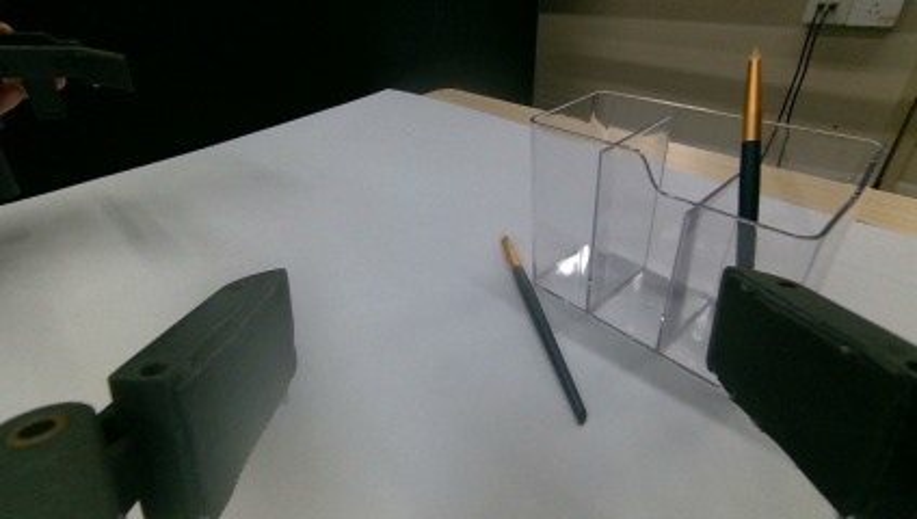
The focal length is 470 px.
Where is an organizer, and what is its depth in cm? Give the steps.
Position in the image: (639, 223)
Edge pixels: (665, 355), (712, 111)
Span in pixels = sqrt((712 - 665)^2 + (355 - 111)^2) = 248 px
Physical span: about 11.8 cm
Depth = focal length * physical span / span in pixels = 470 * 11.8 / 248 = 22.4 cm
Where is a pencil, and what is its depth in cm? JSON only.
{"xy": [524, 284], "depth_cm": 27.8}
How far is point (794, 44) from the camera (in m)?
1.17
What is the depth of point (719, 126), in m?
0.22
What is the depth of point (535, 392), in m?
0.22
